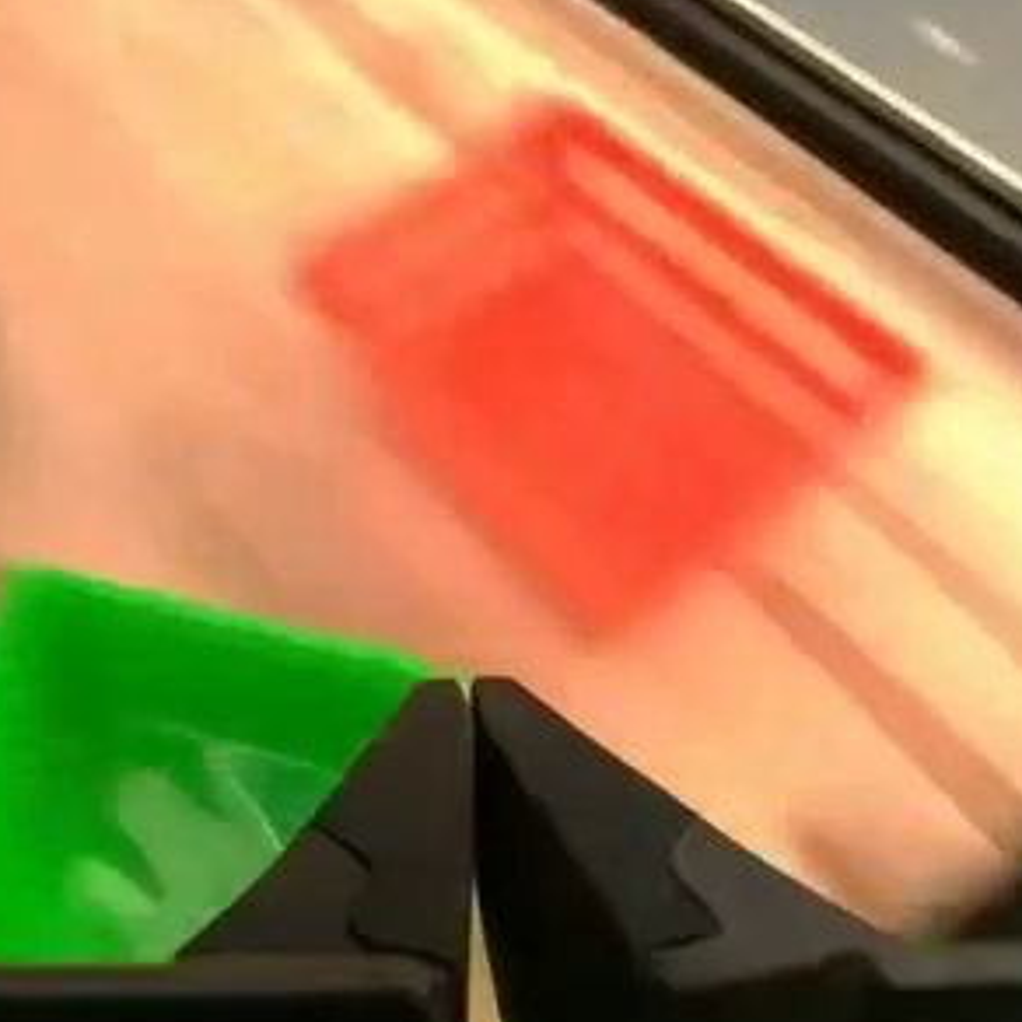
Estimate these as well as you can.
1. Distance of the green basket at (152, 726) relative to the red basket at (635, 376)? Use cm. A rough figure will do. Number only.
19
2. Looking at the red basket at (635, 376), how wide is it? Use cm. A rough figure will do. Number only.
15
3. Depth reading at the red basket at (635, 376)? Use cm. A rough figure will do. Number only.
38
